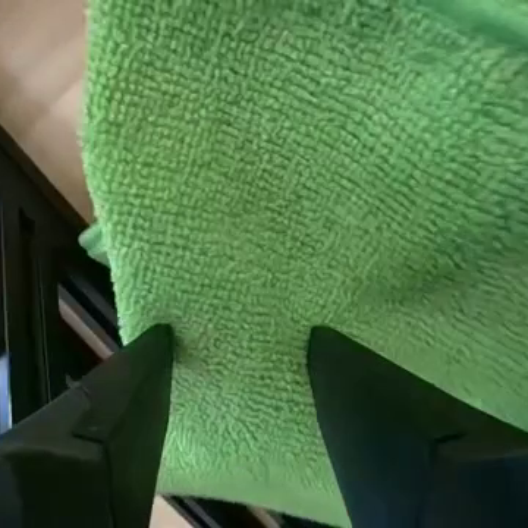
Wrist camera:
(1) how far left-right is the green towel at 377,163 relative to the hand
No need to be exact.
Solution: Right: 3 centimeters.
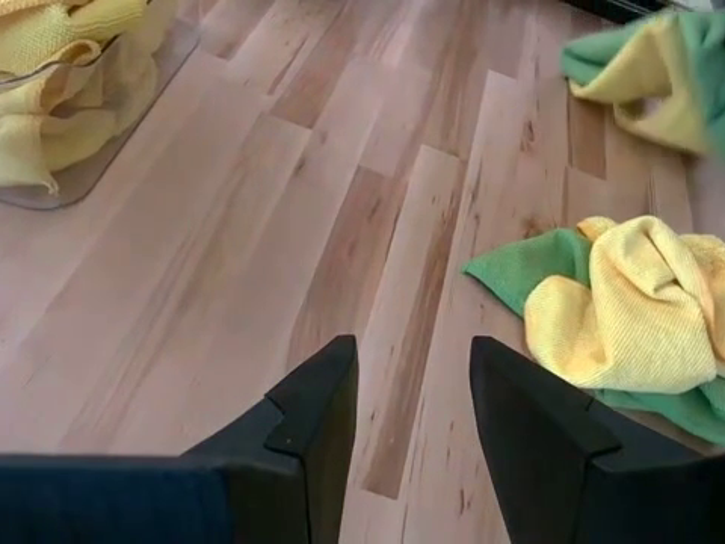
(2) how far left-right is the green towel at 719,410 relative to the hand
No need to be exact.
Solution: Right: 21 centimeters.
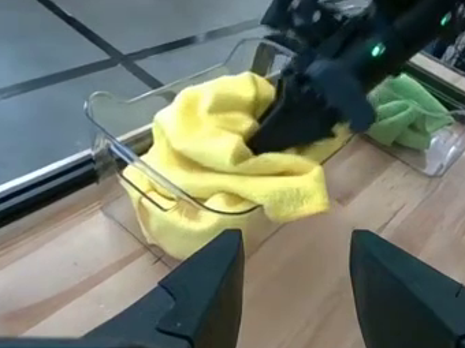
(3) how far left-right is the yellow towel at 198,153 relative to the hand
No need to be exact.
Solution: Left: 6 centimeters.
